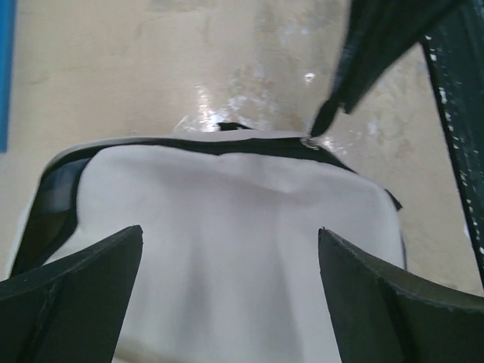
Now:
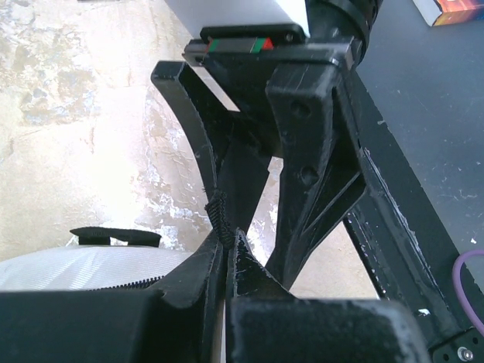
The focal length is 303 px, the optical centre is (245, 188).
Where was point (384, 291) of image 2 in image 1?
[475, 224]
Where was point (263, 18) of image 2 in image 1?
out of view
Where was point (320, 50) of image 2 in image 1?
out of view
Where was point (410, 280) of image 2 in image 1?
out of view
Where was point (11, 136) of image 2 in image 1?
[140, 20]
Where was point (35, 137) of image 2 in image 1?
[159, 23]
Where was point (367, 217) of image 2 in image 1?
[478, 146]
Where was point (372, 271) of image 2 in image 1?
[467, 202]
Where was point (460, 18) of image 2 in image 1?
out of view
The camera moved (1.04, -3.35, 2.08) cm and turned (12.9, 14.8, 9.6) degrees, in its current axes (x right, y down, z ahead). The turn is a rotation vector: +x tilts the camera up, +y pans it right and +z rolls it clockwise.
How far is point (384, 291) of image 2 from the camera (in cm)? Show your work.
In image 1: (475, 224)
Lens distortion: small
Corrected for the turn = (475, 224) rotated by (-12.9, -14.8, -9.6) degrees = (383, 256)
Shift in y = 256 - 291 = -35 px
Pixels from centre = 256 - 188 = 68 px
Depth = (focal length · move down - pixels from centre · move ahead) / shift = (303 · (-3.35) - 68 · 2.08) / (-35) = (-1015.05 - 141.44) / (-35) = -1156.49 / (-35) = 33.0 cm
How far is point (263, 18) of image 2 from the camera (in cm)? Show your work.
In image 1: out of view, so can't triangulate
Estimated depth ≈ 11.1 cm
